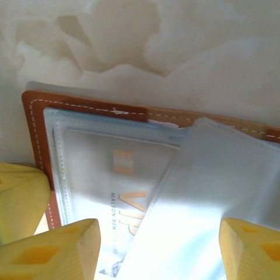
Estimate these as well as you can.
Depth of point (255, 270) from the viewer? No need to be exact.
Roughly 6 cm from the viewpoint.
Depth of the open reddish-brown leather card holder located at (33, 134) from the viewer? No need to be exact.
Roughly 11 cm from the viewpoint.
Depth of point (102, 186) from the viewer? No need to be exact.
Roughly 11 cm from the viewpoint.
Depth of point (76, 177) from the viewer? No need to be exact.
Roughly 12 cm from the viewpoint.
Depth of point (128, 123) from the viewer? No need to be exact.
Roughly 10 cm from the viewpoint.
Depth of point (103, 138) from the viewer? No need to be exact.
Roughly 10 cm from the viewpoint.
